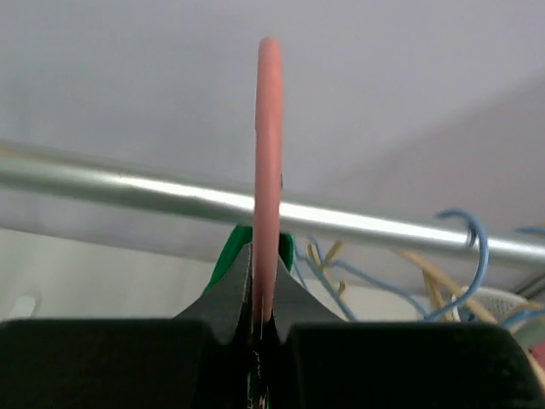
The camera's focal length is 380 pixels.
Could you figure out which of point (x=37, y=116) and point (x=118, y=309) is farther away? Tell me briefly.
Point (x=118, y=309).
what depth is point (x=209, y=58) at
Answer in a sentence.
I'd estimate 0.46 metres.
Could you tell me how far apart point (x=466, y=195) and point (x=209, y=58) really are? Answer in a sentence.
I'd say 0.47 metres.
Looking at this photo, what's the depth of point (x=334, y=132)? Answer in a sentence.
The camera is 0.55 metres from point (x=334, y=132).
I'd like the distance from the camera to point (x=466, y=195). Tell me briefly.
Roughly 0.65 metres from the viewpoint.
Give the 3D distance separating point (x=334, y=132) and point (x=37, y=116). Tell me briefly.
Approximately 0.41 metres.
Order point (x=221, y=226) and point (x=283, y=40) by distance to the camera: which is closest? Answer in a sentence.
Point (x=283, y=40) is closer to the camera.
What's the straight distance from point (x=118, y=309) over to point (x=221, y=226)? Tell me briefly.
Just about 0.22 metres.
